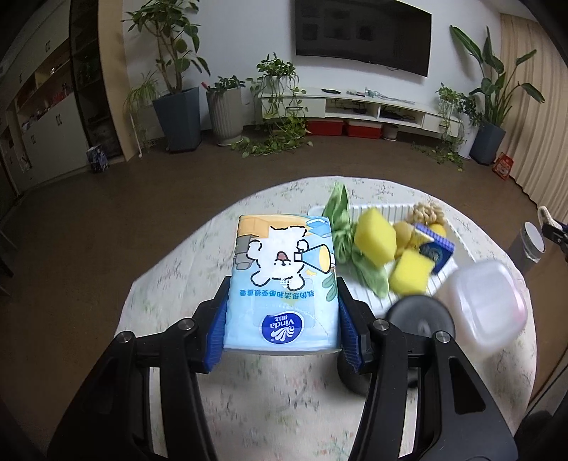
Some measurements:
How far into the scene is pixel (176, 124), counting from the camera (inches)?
58.8 inches
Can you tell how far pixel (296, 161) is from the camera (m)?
1.484 metres
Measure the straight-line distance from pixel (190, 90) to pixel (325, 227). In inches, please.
70.8 inches
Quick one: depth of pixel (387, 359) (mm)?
56 millimetres
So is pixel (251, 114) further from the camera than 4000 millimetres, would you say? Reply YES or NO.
NO
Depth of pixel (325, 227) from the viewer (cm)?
11.9 centimetres
